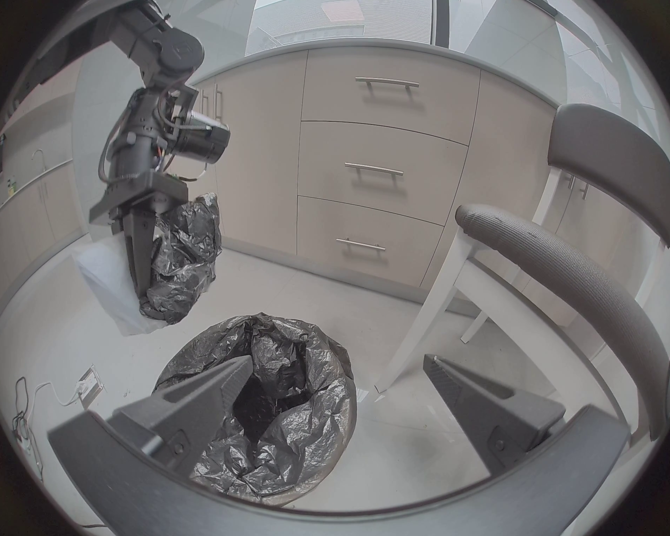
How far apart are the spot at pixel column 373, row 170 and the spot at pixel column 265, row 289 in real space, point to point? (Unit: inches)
21.4in
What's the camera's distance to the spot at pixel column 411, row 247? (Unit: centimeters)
52.5cm
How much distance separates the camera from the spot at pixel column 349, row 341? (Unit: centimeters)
51.8cm
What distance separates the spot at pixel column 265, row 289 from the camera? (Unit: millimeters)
658mm
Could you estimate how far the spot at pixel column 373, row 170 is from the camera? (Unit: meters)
0.423m
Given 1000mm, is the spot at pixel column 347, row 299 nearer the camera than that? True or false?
true
